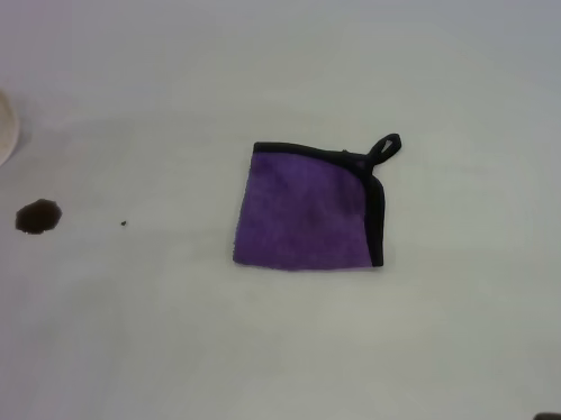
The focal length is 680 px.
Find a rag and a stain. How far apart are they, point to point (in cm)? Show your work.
Rag: at (306, 209), depth ≈ 55.3 cm
Stain: at (37, 216), depth ≈ 56.2 cm
Gap in the image plane ≈ 21.9 cm
Depth gap = 56.2 - 55.3 = 0.9 cm
Total distance = √(gap in the image plane² + depth gap²) = √(21.9² + 0.9²) = 21.9 cm
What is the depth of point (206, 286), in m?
0.530
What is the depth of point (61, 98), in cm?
63.1
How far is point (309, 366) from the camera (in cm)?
49.7
